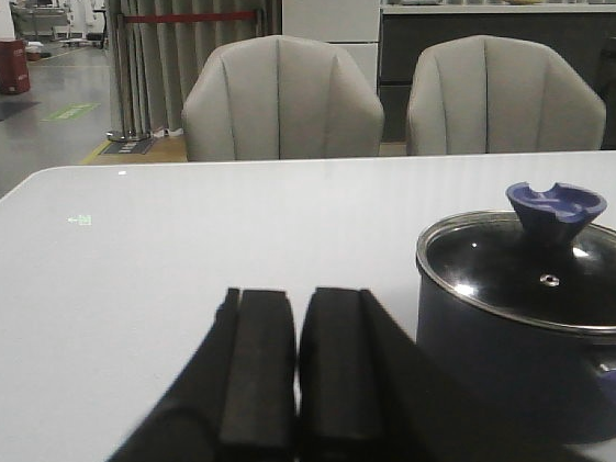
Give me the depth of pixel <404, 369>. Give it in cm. 9.0cm.
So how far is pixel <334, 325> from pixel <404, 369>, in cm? 2.0cm.
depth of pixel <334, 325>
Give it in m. 0.106m.
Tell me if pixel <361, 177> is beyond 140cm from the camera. Nope.
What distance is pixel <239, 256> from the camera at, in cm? 59.0cm.
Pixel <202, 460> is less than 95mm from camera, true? Yep.
